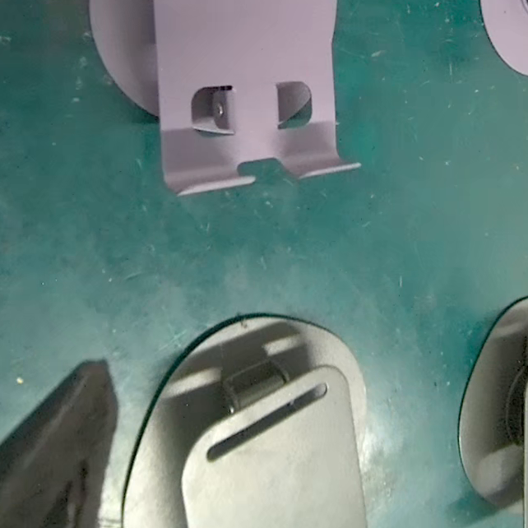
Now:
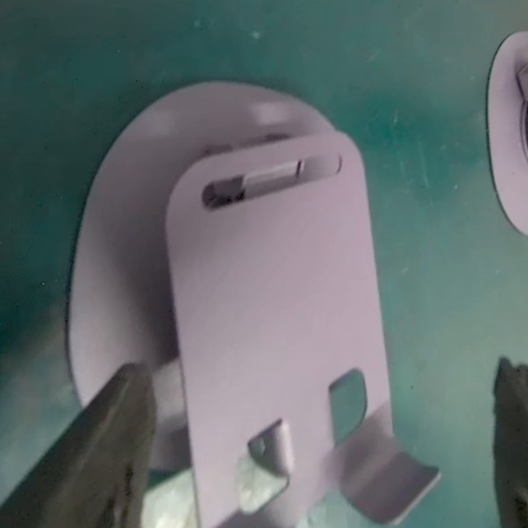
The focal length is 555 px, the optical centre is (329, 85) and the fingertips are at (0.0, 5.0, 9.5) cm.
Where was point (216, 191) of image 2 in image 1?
out of view
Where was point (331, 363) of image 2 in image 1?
[281, 70]
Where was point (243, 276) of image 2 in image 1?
out of view
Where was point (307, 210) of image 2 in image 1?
out of view
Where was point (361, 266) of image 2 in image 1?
[315, 8]
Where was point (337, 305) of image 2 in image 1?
[289, 28]
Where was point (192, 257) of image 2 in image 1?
out of view
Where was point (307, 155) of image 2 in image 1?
out of view
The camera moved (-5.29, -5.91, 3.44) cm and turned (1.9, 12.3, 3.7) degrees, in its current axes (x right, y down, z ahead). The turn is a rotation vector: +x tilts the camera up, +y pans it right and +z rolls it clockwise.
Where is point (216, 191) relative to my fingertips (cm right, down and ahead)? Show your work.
Same point in image 1: out of view, so can't triangulate
Depth ≈ 11.9 cm
Right of the camera ≈ -2.4 cm
Down from the camera ≈ 2.1 cm
Offset = (right, down, depth) - fingertips = (-2.4, 2.1, 11.9) - (0.0, 5.0, 9.5) = (-2.4, -2.9, 2.4) cm
Would the fingertips close on that exact spot? no
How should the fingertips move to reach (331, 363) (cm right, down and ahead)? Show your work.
Same point in image 1: (281, 70)
Lens distortion: small
Corrected for the turn = (281, 70) rotated by (-1.9, -12.3, -3.7) degrees = (157, 95)
Disparity in y = 95 - 363 = -268 px
Pixels from centre = 95 - 85 = 10 px
Depth = (focal length × move down - pixels from centre × move ahead) / disparity = (555 × (-5.91) - 10 × 3.44) / (-268) = (-3280.05 - 34.4) / (-268) = -3314.45 / (-268) = 12.4 cm
Right of the camera ≈ 0.1 cm
Down from the camera ≈ 5.8 cm
Offset = (right, down, depth) - fingertips = (0.1, 5.8, 12.4) - (0.0, 5.0, 9.5) = (0.1, 0.8, 2.9) cm
Would the fingertips close on that exact spot? no
